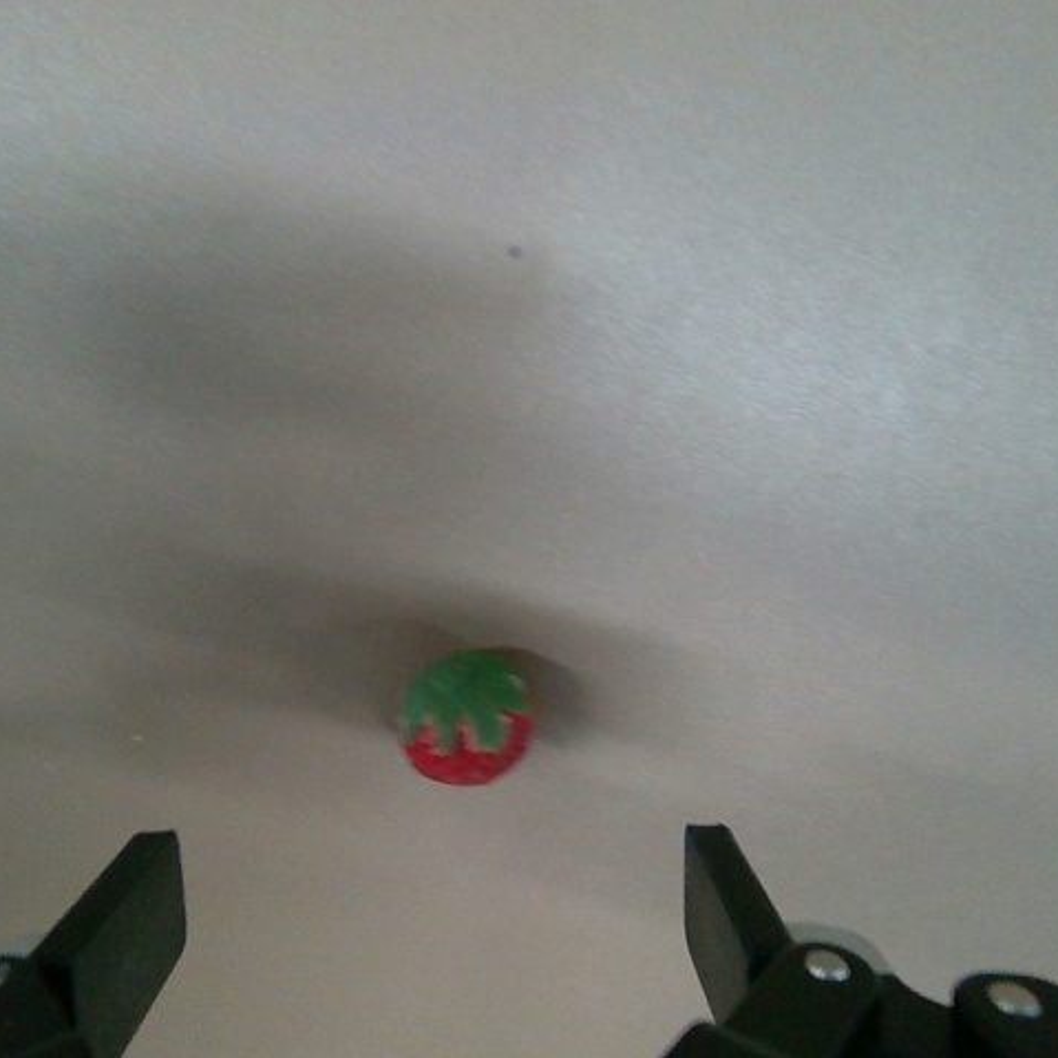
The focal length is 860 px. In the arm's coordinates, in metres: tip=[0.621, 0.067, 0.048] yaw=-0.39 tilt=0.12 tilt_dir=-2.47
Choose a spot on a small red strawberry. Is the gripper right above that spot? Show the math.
Small red strawberry: at (469, 721)
Where the gripper would land: (448, 772)
Offset right in the image ≈ 0.005 m
Offset up in the image ≈ 0.012 m
Image right, in the arm's axes = (cos(yaw), sin(yaw)) = (cos(-0.39), sin(-0.39)) = (0.925, -0.380)
Image up, in the arm's axes = (-sin(yaw), cos(yaw)) = (0.380, 0.925)
Move = offset right · image right + offset up · image up = 0.005 · (0.925, -0.380) + 0.012 · (0.380, 0.925) = (0.009, 0.009) m
New position = tip + move = (0.621, 0.067) + (0.009, 0.009) = (0.630, 0.076) m
Length of the move = √(0.009² + 0.009²) = 0.013 m
Lined up (within 0.02 m)? 0.013 < 0.02, so yes
